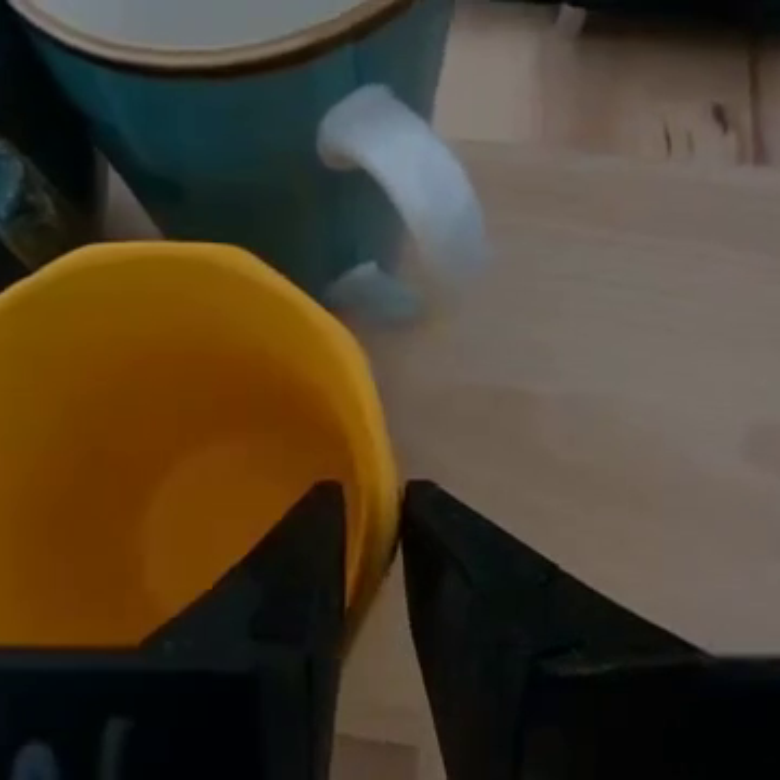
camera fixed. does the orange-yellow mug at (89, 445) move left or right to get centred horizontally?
right
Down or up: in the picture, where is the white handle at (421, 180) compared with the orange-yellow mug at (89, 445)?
up
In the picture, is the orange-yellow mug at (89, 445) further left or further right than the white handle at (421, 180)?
left
